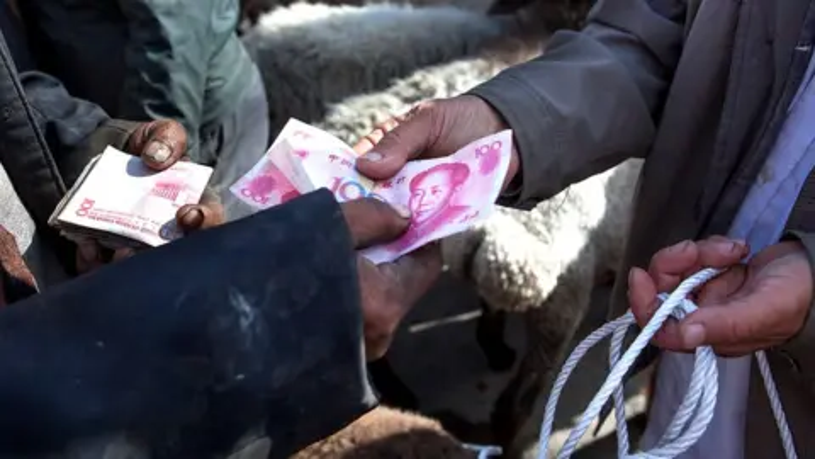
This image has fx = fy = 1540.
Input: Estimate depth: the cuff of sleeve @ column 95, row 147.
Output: Roughly 1.534m.
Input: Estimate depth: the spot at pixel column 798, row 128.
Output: Roughly 1.323m.
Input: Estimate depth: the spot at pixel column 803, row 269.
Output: Roughly 1.232m.
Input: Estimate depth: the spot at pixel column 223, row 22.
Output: Roughly 1.962m.
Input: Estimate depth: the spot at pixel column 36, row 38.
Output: Roughly 1.872m.
